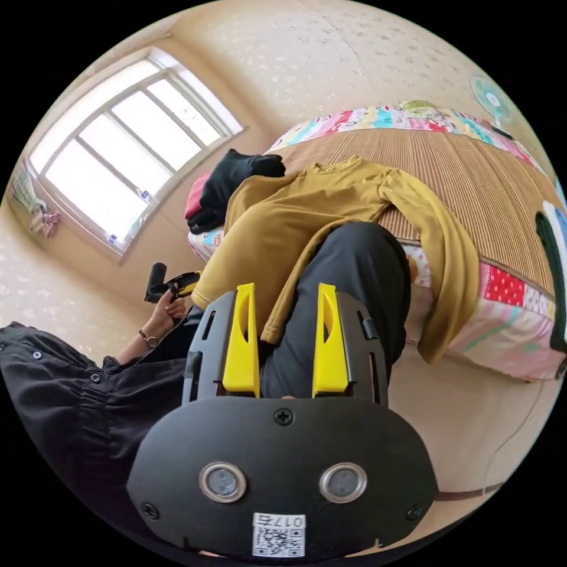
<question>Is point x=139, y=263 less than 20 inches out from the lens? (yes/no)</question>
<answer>no</answer>
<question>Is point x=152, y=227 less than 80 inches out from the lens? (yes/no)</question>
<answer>yes</answer>
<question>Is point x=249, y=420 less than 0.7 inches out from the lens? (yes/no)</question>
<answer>no</answer>
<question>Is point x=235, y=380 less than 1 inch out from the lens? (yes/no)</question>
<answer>no</answer>
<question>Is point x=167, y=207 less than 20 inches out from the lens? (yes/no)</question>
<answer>no</answer>
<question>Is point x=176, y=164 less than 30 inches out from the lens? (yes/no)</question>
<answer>no</answer>
